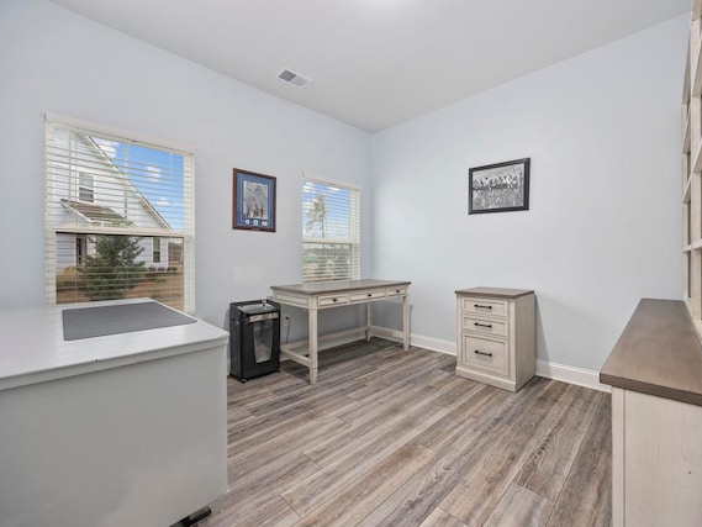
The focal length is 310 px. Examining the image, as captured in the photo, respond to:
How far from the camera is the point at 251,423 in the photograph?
213 cm

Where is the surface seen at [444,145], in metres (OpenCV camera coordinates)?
(1.09, -1.38, 3.62)

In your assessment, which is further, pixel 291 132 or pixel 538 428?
pixel 291 132

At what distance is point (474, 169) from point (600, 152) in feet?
3.52

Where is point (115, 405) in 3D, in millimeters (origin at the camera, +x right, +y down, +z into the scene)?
(-798, 480, 1068)

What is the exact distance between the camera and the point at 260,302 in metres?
3.16

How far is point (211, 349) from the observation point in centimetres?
129

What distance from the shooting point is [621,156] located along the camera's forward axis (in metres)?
2.49

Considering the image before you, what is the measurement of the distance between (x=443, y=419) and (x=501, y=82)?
315 cm

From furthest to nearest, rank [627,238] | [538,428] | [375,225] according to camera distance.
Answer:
1. [375,225]
2. [627,238]
3. [538,428]

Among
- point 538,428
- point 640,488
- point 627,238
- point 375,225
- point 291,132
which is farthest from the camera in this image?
point 375,225

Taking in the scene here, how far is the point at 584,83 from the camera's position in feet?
8.71

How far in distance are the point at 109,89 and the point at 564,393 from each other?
4306 millimetres

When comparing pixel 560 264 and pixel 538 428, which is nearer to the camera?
pixel 538 428

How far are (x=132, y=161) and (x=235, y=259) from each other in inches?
45.2

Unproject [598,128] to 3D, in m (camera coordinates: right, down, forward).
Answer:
(2.07, -1.13, 2.58)

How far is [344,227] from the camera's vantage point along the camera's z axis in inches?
165

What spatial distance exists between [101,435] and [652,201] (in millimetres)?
3551

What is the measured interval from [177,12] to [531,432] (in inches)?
147

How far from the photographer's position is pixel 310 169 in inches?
146

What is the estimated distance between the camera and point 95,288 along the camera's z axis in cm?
238

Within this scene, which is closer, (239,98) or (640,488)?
(640,488)

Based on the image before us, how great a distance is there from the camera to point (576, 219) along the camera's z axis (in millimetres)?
2703
